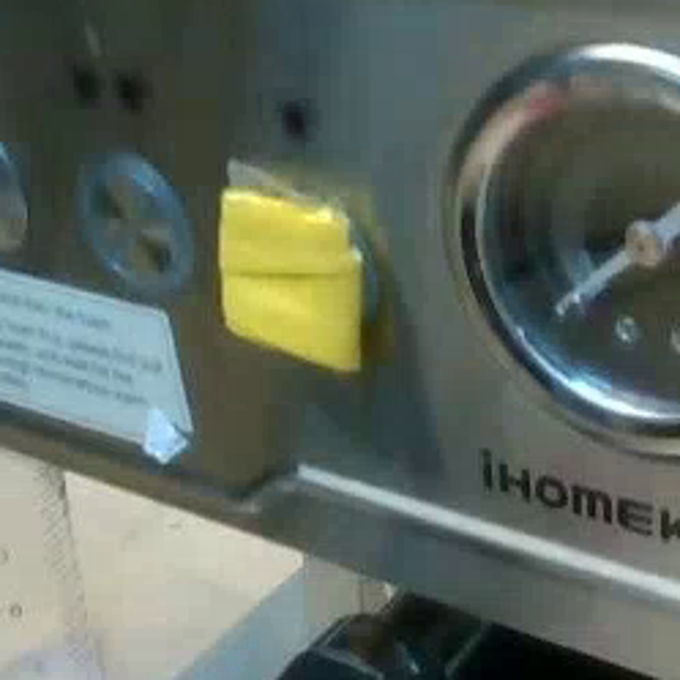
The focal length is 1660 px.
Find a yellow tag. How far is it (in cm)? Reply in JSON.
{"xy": [288, 274], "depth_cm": 19.5}
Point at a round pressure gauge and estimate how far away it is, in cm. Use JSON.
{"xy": [643, 244], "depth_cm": 16.7}
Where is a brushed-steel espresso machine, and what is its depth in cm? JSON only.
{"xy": [375, 58], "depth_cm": 17.6}
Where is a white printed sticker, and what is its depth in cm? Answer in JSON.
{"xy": [20, 342], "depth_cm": 23.7}
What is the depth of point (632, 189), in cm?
16.5
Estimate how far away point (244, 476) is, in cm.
22.3
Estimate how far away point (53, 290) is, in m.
0.227
